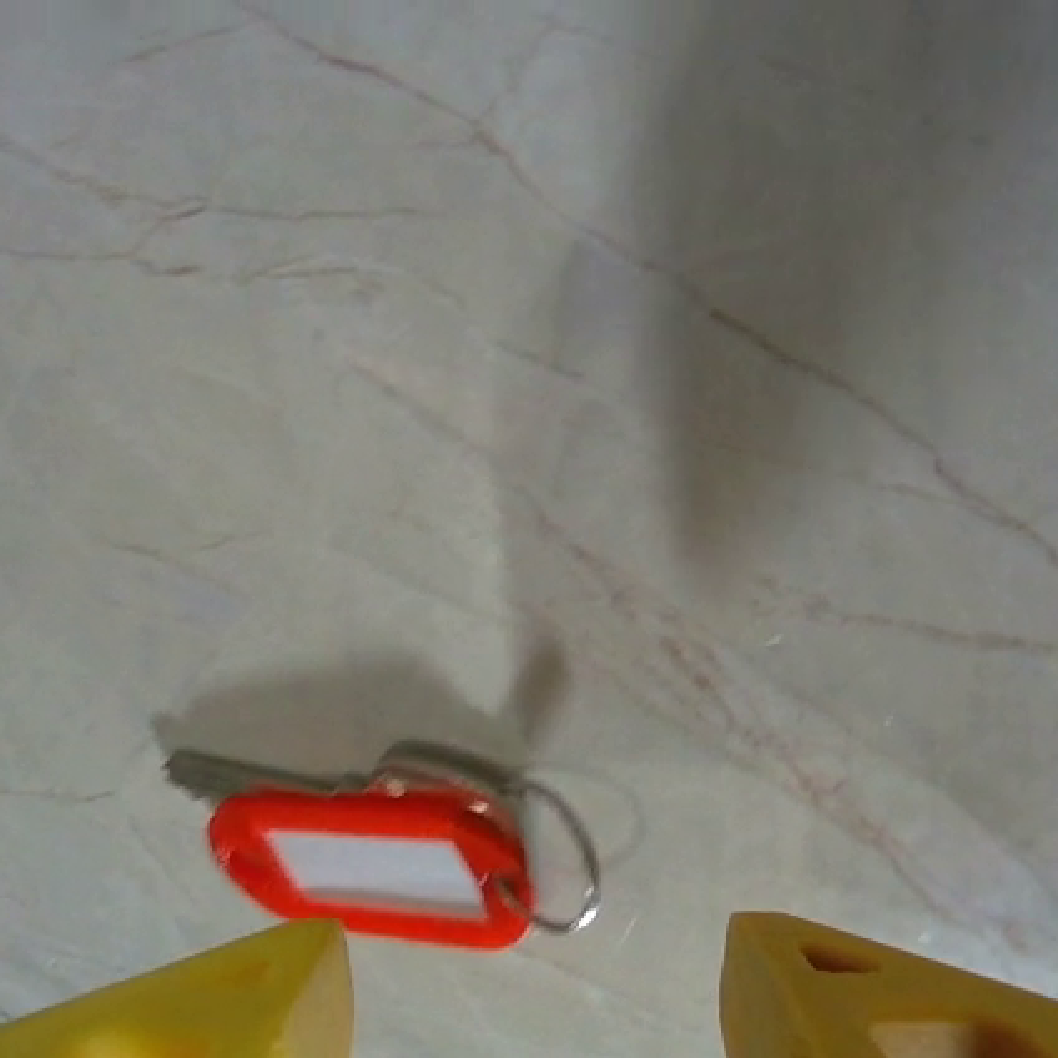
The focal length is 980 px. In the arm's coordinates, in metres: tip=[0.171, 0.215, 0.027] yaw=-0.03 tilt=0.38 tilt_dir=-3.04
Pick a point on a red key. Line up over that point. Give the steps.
Red key: at (375, 869)
Spot straight below the gripper: (597, 837)
Gap right in the picture ≈ -0.027 m
Gap up in the picture ≈ -0.011 m
Picture right, in the arm's axes = (cos(yaw), sin(yaw)) = (cos(-0.03), sin(-0.03)) = (1.000, -0.030)
Picture up, in the arm's axes = (-sin(yaw), cos(yaw)) = (0.030, 1.000)
Move = gap right · picture right + gap up · picture up = -0.027 · (1.000, -0.030) + (-0.011) · (0.030, 1.000) = (-0.027, -0.010) m
New position = tip + move = (0.171, 0.215) + (-0.027, -0.010) = (0.144, 0.205) m
Distance to move = √((-0.027)² + (-0.010)²) = 0.029 m
Lined up before the move (within 0.02 m)? 0.029 ≥ 0.02, so no
